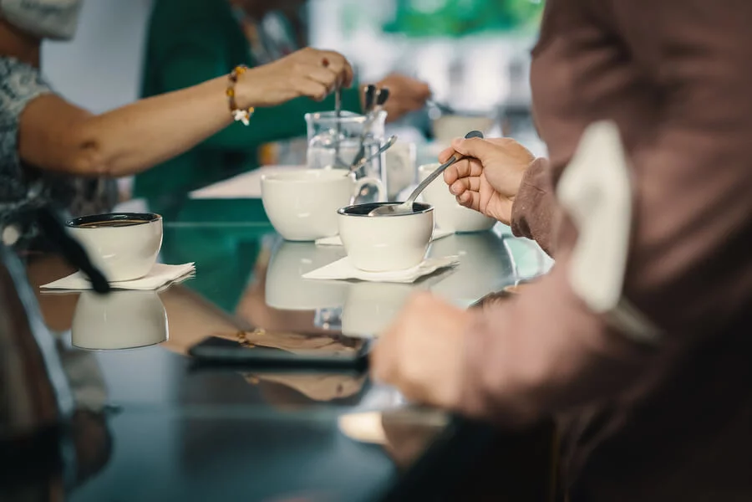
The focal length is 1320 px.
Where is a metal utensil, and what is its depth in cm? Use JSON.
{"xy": [421, 186], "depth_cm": 130.9}
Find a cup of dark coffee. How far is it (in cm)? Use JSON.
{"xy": [120, 243], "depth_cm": 121.1}
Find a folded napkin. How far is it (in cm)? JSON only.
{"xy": [381, 276], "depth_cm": 124.1}
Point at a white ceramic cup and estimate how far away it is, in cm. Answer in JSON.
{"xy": [310, 200], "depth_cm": 143.5}
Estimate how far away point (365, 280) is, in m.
1.25
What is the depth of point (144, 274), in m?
1.25
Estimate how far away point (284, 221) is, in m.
1.45
